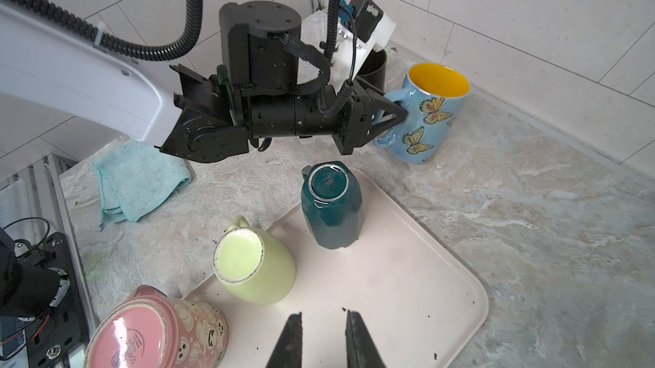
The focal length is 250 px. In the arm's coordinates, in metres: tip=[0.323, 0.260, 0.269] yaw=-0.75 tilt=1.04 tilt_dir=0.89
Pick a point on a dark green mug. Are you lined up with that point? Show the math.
Dark green mug: at (332, 201)
Where the gripper would land if lowered vertically: (344, 348)
Gap right in the image ≈ -0.003 m
Gap up in the image ≈ 0.126 m
Image right, in the arm's axes = (cos(yaw), sin(yaw)) = (cos(-0.75), sin(-0.75)) = (0.732, -0.682)
Image up, in the arm's axes = (-sin(yaw), cos(yaw)) = (0.682, 0.732)
Move = gap right * image right + gap up * image up = -0.003 * (0.732, -0.682) + 0.126 * (0.682, 0.732) = (0.084, 0.094) m
Target = tip + move = (0.323, 0.260) + (0.084, 0.094) = (0.407, 0.354) m
Distance to move = sqrt(0.084^2 + 0.094^2) = 0.126 m
Lined up (within 0.02 m)? 0.126 >= 0.02, so no
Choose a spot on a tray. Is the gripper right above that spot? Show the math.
Tray: at (393, 277)
Where the gripper would land if lowered vertically: (344, 348)
Gap right in the image ≈ 0.071 m
Gap up in the image ≈ 0.075 m
Image right, in the arm's axes = (cos(yaw), sin(yaw)) = (cos(-0.75), sin(-0.75)) = (0.732, -0.682)
Image up, in the arm's axes = (-sin(yaw), cos(yaw)) = (0.682, 0.732)
Move = gap right * image right + gap up * image up = 0.071 * (0.732, -0.682) + 0.075 * (0.682, 0.732) = (0.103, 0.006) m
Target = tip + move = (0.323, 0.260) + (0.103, 0.006) = (0.426, 0.266) m
Distance to move = sqrt(0.103^2 + 0.006^2) = 0.103 m
Lined up (within 0.02 m)? 0.103 >= 0.02, so no
